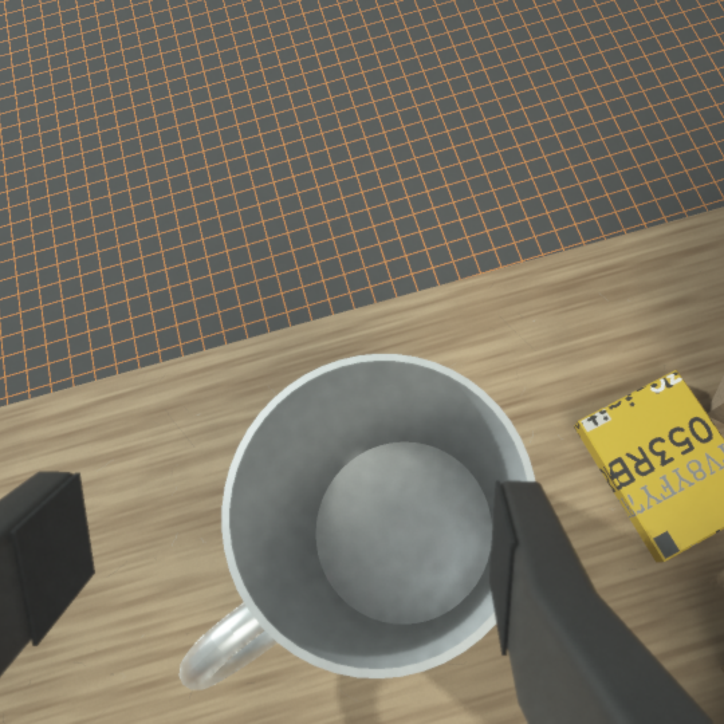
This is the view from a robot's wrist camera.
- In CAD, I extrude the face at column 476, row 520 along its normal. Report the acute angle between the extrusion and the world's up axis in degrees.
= 0
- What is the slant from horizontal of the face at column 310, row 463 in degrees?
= 86
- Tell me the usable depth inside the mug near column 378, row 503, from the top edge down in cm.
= 9.5
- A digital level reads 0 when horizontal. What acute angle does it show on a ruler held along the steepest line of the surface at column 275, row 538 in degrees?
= 88
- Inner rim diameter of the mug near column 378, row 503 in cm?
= 8.2
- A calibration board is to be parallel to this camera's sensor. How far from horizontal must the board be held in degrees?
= 20
